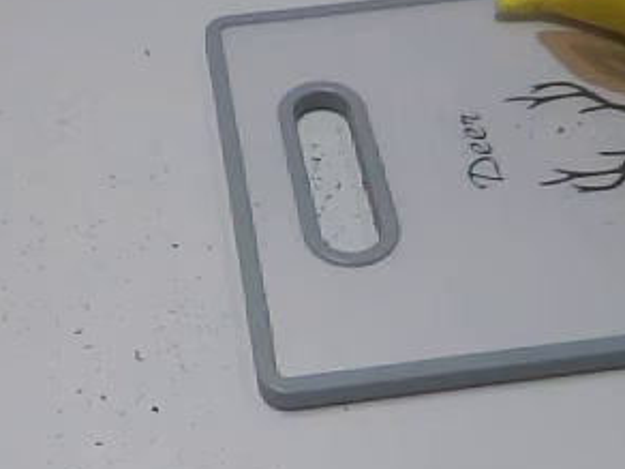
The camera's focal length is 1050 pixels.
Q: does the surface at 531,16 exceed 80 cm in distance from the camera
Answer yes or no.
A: no
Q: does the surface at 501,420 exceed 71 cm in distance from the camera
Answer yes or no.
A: no
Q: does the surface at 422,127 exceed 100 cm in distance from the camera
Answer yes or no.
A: no
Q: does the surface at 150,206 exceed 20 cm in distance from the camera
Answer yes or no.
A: yes
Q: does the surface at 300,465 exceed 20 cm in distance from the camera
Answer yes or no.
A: yes
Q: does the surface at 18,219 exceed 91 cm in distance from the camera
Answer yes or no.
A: no
